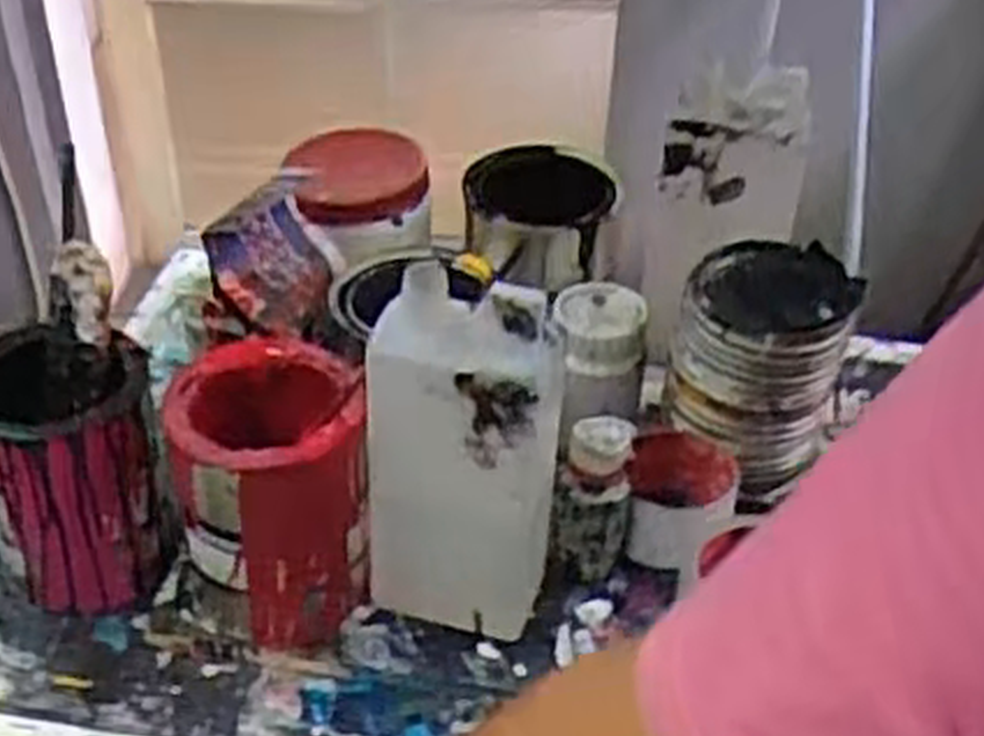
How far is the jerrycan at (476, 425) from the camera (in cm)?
72.1
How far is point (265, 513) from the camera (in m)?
0.70
